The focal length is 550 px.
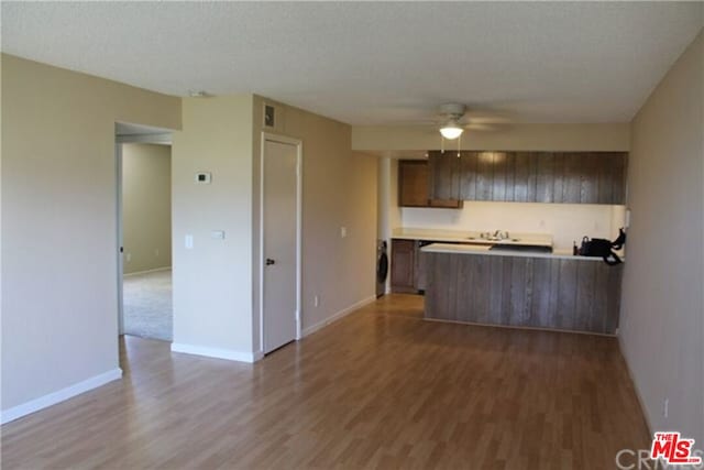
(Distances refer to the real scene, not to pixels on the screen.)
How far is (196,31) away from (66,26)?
0.69m

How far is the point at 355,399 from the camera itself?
413 cm

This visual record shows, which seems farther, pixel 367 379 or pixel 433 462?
pixel 367 379

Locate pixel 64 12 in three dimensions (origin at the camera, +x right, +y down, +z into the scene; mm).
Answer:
(-1422, -1098, 2705)

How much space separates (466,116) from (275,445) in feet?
12.4

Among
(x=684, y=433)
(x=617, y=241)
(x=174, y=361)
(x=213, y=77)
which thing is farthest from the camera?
(x=617, y=241)

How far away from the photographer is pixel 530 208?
27.4 feet

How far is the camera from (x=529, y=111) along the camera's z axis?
540 cm

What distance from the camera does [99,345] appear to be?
4305 mm

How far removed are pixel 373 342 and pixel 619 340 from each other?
2626mm

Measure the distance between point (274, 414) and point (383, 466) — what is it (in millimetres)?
1023

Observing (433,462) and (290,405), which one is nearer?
(433,462)

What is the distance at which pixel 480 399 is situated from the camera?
415 cm

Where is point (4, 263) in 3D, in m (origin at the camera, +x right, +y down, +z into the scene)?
(-2.26, 0.19, 3.57)

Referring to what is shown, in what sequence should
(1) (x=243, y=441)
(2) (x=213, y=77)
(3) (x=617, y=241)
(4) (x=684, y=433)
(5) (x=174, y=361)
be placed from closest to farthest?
1. (4) (x=684, y=433)
2. (1) (x=243, y=441)
3. (2) (x=213, y=77)
4. (5) (x=174, y=361)
5. (3) (x=617, y=241)

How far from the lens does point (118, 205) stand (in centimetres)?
596

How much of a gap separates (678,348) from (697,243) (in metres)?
0.67

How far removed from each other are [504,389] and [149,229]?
7.65 metres

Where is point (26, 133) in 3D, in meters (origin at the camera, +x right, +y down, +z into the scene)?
(-2.18, -0.68, 3.67)

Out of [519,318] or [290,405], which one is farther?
[519,318]

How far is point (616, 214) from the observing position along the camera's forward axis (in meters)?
7.58

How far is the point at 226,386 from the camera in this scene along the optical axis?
14.3 ft

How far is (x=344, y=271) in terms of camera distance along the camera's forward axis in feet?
22.8
